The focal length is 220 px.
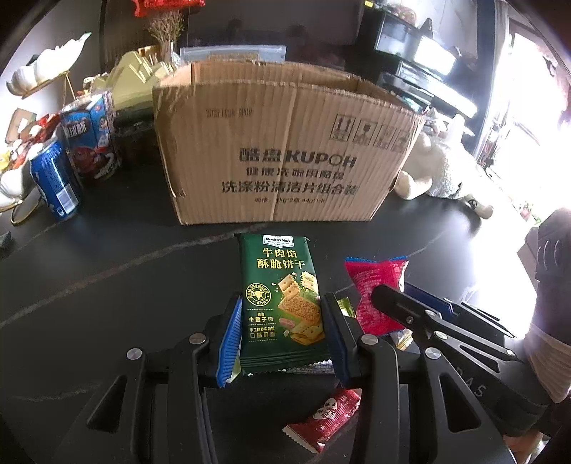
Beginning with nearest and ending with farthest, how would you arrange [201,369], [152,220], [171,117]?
1. [201,369]
2. [171,117]
3. [152,220]

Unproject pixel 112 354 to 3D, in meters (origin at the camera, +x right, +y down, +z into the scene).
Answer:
(-0.146, 0.096, 0.127)

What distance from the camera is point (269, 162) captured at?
6.82 inches

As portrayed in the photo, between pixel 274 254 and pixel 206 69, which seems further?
pixel 206 69

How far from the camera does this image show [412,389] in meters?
0.06

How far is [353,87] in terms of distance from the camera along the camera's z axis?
238 mm

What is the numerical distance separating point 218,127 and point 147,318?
0.544 feet

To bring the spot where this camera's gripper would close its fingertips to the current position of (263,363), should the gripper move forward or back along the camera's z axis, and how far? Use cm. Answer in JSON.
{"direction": "back", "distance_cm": 3.1}

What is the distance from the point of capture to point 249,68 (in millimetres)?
205

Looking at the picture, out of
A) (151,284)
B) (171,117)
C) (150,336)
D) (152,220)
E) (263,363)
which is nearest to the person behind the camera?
(263,363)

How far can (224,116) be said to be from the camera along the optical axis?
0.13 m

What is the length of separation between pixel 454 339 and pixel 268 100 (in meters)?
0.18

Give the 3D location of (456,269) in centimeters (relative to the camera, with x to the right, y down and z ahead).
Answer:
(25.0, 3.9, 24.0)

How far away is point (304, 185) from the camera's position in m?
0.20

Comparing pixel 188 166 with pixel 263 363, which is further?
pixel 188 166

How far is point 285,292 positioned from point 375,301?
7.0 centimetres

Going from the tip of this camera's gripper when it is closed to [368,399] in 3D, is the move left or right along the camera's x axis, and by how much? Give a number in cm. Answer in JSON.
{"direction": "right", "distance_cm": 2.6}

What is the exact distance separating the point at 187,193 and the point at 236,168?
2.11 inches

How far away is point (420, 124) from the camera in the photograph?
0.15m

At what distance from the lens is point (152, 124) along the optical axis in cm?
24.6

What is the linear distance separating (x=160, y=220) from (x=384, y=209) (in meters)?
0.29

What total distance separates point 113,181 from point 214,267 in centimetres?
23.5

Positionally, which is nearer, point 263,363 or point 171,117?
point 263,363

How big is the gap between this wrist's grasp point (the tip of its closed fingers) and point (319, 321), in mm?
28

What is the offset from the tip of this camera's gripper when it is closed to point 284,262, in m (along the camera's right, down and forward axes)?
(0.002, -0.023, 0.002)

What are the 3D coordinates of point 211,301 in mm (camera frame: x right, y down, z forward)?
(-61, 51, 177)

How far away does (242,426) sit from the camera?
11.7 cm
